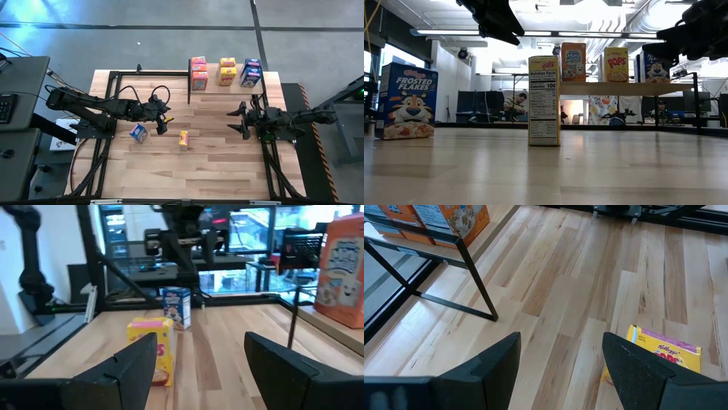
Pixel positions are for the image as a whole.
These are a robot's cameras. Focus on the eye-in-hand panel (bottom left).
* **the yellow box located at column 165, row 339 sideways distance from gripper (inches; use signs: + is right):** -2
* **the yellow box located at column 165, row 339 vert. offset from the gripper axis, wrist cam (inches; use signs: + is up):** -4
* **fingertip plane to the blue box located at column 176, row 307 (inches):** 16
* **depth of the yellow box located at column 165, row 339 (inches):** 12
